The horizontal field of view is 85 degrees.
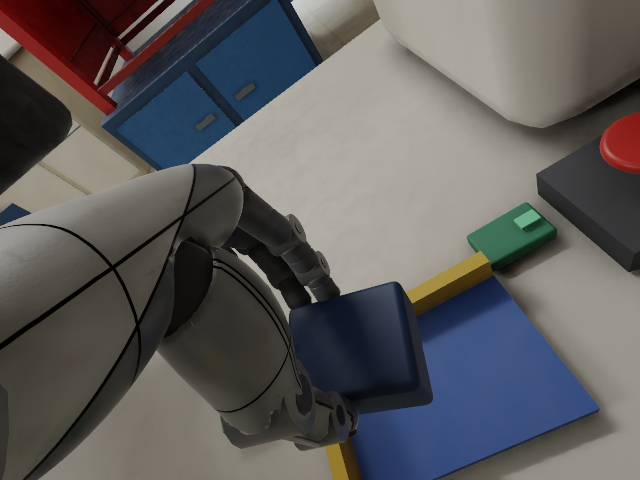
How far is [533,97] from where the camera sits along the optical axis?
1.017 ft

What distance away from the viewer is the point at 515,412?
24.3 centimetres

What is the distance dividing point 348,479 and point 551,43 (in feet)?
1.181

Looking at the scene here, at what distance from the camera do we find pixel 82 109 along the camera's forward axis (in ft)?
8.778

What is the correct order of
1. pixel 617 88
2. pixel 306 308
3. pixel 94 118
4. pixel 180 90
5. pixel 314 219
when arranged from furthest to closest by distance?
pixel 94 118 → pixel 180 90 → pixel 314 219 → pixel 617 88 → pixel 306 308

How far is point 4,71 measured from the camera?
37.3 centimetres

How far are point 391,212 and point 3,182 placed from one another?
1.573 feet

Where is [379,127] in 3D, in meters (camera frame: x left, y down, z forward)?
(-0.086, -0.163, 0.503)

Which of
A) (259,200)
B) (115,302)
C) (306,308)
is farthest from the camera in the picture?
(306,308)

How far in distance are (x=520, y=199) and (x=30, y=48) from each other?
211.8 centimetres

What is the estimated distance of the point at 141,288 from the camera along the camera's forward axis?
6.7 centimetres

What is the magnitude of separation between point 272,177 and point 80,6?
8.294 feet

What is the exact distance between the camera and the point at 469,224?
13.79 inches

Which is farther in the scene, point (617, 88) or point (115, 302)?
point (617, 88)

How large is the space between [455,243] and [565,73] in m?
0.167

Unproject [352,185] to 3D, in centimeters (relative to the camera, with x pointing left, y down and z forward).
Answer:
(-4.4, -7.3, 46.8)

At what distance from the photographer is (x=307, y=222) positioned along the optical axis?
47.5cm

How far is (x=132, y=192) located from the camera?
0.276 ft

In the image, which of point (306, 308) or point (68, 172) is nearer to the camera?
point (306, 308)

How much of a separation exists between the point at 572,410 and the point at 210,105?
79.08 inches

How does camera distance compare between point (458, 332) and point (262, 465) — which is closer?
point (458, 332)

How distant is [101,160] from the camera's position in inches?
110.34

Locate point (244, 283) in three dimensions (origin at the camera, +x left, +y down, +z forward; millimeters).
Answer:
(19, 11, 89)
